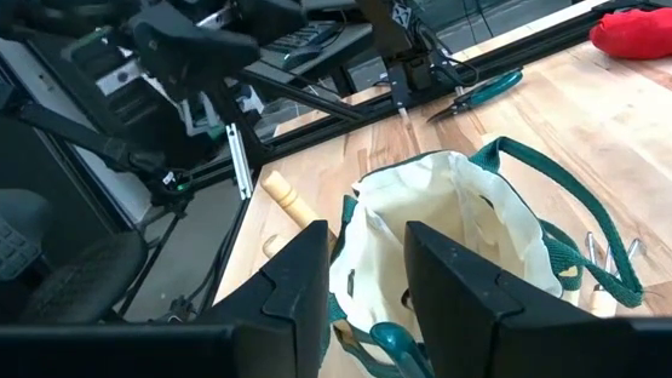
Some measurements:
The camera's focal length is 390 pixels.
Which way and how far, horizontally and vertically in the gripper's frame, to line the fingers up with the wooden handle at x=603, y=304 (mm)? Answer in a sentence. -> The sideways and vertical offset from the gripper's axis to the wooden handle at x=603, y=304 is 202 mm right and 154 mm down.
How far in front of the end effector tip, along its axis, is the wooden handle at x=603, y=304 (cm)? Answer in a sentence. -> Counting only the direction the gripper points, the wooden handle at x=603, y=304 is ahead of the jaw tips by 15.4 cm.
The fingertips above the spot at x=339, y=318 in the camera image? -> Yes.
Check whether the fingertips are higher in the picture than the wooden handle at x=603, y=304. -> Yes.
